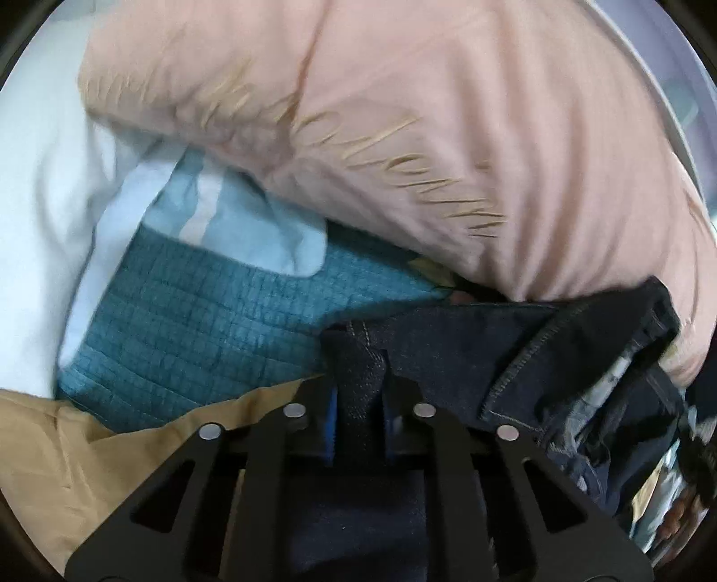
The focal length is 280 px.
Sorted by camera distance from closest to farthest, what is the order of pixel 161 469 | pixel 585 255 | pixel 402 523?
pixel 161 469 < pixel 402 523 < pixel 585 255

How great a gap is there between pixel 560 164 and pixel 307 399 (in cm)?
13.4

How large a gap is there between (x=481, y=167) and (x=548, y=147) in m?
0.033

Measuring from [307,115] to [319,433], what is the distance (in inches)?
3.95

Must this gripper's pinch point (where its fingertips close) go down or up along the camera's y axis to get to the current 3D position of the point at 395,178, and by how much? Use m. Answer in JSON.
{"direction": "up", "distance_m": 0.077}

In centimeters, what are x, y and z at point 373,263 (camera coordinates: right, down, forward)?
(1.0, -1.6, 17.1)

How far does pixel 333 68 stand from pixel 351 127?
0.023 metres

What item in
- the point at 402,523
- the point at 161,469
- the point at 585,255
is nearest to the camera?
the point at 161,469

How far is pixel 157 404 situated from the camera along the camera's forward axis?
99mm

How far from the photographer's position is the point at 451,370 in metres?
0.122

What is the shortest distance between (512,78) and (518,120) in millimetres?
18

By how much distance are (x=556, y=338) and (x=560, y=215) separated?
0.234 feet

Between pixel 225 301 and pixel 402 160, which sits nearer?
pixel 402 160

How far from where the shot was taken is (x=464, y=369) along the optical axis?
0.124 meters

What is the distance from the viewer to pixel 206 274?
135mm

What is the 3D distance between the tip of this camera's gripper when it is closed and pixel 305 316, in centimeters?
3.8

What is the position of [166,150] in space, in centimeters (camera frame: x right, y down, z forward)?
(-11.5, -8.4, 12.1)

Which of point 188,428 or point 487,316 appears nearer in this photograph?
point 188,428

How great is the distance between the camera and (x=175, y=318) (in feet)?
0.390

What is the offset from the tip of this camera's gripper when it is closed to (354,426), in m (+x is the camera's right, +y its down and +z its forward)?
(-0.001, 0.012, -0.044)

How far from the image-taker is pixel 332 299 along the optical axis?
15.5 centimetres

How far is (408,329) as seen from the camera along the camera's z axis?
0.122 m

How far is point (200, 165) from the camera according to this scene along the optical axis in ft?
0.440

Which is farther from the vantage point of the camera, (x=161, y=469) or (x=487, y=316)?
(x=487, y=316)

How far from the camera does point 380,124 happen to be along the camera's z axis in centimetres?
8.2

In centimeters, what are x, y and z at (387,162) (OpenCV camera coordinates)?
(1.1, -4.6, 9.2)

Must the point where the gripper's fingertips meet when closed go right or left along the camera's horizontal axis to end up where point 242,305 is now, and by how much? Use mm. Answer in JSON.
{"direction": "left", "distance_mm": 61}
